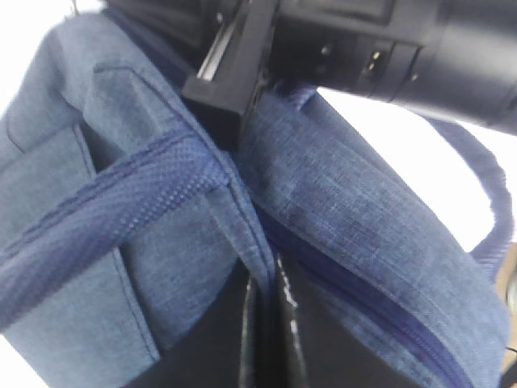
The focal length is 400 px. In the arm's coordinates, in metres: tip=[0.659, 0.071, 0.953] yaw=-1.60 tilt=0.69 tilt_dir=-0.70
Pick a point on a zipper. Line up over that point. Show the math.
Zipper: at (349, 287)
Going straight down, the gripper lands at: (150, 267)
Error right in the image ≈ 0.021 m
Error up in the image ≈ 0.004 m
Image right, in the arm's axes = (cos(yaw), sin(yaw)) = (cos(-1.60), sin(-1.60)) = (-0.029, -1.000)
Image up, in the arm's axes = (-sin(yaw), cos(yaw)) = (1.000, -0.029)
Move = error right × image right + error up × image up = 0.021 × (-0.029, -1.000) + 0.004 × (1.000, -0.029) = (0.003, -0.021) m
Goal = tip + move = (0.659, 0.071) + (0.003, -0.021) = (0.662, 0.050) m
Length of the move = √(0.003² + (-0.021)²) = 0.021 m
Lined up before moving (within 0.02 m)? 0.021 ≥ 0.02, so no
